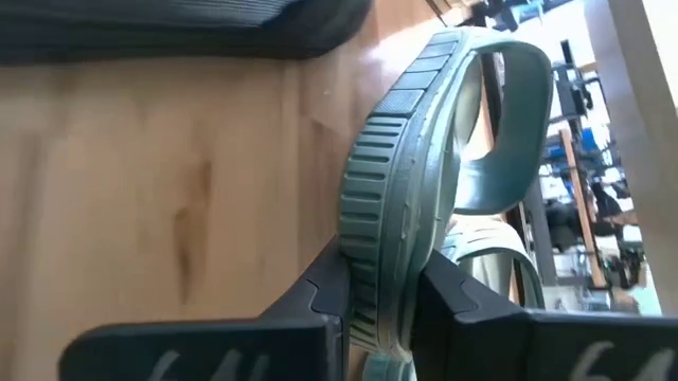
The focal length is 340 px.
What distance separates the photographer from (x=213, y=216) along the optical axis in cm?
12.7

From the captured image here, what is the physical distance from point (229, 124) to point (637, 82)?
18.6 cm

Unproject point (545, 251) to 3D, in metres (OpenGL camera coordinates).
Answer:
(1.696, -0.507, -2.886)

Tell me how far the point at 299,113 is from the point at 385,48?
0.139 m

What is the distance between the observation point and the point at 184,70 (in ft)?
0.421

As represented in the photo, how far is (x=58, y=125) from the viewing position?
94mm

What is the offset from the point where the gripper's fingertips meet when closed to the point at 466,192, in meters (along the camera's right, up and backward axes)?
(0.045, 0.018, -0.048)

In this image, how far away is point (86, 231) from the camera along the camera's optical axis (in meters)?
0.095

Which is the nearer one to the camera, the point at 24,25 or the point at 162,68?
the point at 24,25

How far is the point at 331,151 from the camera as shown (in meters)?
0.193

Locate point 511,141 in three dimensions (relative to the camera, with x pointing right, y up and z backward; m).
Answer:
(0.074, 0.022, -0.152)

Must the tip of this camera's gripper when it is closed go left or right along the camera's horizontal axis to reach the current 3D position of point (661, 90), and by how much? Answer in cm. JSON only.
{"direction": "right", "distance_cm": 13.0}

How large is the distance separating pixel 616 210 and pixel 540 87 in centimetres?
342.6

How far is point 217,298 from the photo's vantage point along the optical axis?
12.3 cm

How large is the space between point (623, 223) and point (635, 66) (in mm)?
3332

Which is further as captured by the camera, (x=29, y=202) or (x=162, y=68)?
(x=162, y=68)

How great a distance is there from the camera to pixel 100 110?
103 mm

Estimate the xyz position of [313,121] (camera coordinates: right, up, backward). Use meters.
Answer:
(-0.017, 0.038, -0.185)

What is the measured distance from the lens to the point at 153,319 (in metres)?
0.104

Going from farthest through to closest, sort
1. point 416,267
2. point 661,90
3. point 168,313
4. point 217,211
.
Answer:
point 661,90, point 217,211, point 168,313, point 416,267

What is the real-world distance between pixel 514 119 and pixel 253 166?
4.52 inches

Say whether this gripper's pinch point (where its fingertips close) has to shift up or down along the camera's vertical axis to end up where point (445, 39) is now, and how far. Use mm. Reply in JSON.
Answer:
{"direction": "up", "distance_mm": 66}

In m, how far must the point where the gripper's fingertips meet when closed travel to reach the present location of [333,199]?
0.081

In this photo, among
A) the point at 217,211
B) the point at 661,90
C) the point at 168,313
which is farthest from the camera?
the point at 661,90

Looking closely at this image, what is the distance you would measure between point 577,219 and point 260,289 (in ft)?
11.073

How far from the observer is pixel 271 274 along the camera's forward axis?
144 millimetres

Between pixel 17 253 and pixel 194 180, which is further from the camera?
pixel 194 180
